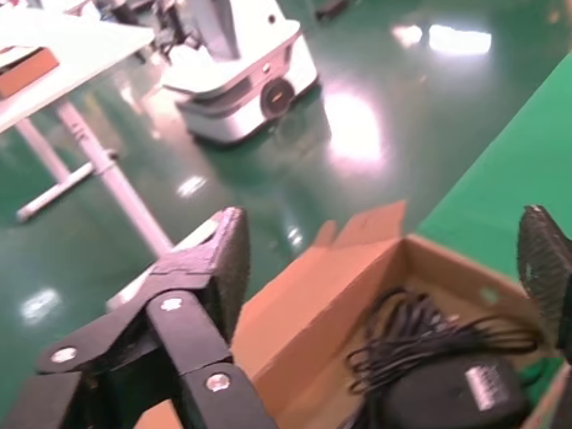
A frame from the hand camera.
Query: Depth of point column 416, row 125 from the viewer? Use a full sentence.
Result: The estimated depth of point column 416, row 125 from the camera is 2.09 metres.
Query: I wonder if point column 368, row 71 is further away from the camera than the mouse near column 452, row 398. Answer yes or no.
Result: yes
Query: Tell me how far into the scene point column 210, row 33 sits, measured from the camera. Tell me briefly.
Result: Point column 210, row 33 sits 2.24 metres from the camera.
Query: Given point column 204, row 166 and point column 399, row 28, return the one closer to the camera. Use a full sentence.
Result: Depth-wise, of point column 204, row 166 and point column 399, row 28, the nearer is point column 204, row 166.
